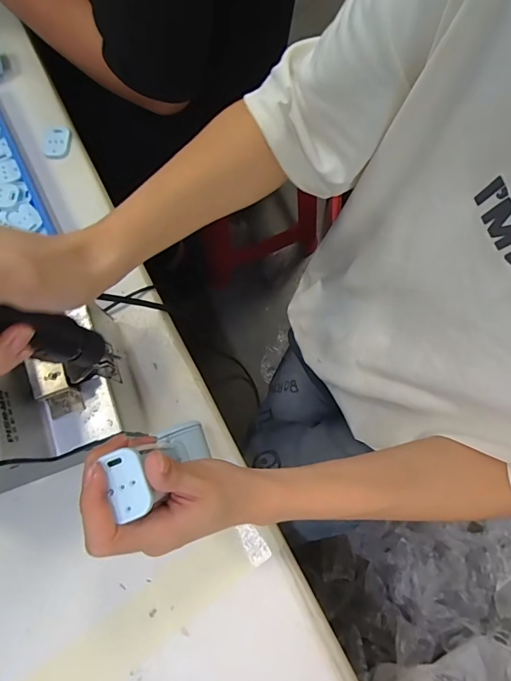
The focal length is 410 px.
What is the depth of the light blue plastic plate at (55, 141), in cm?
46.5
